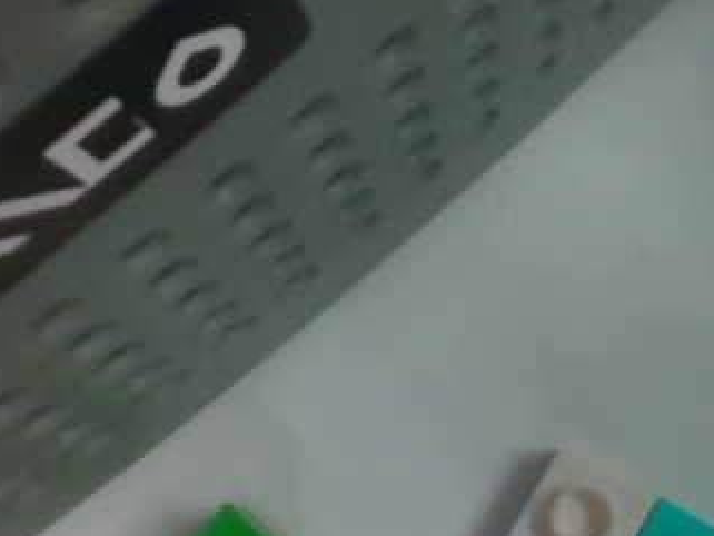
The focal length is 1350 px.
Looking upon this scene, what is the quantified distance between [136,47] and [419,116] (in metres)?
0.06

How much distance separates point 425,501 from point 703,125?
0.235ft

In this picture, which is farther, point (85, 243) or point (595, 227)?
point (595, 227)

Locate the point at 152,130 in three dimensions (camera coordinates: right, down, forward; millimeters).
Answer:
(-17, -11, 115)

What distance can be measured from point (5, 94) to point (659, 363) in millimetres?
126

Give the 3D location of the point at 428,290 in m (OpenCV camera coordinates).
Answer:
(0.011, 0.003, 0.204)

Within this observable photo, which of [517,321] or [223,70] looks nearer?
[223,70]

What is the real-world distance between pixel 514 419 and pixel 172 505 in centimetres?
5.2

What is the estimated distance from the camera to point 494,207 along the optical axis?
20.6 centimetres

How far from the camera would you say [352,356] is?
0.666 ft

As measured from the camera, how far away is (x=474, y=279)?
0.20 meters

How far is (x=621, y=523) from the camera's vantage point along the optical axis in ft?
0.62

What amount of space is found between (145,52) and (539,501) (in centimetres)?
10.9

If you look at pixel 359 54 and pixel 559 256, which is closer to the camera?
pixel 359 54

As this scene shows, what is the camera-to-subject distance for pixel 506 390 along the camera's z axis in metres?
0.20

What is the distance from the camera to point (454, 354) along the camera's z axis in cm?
20.1

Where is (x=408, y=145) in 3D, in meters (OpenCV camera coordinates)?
(0.006, -0.015, 0.165)

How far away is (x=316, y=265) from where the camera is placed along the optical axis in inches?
7.05

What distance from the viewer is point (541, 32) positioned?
17.0cm

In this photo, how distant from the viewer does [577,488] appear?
19.1 cm
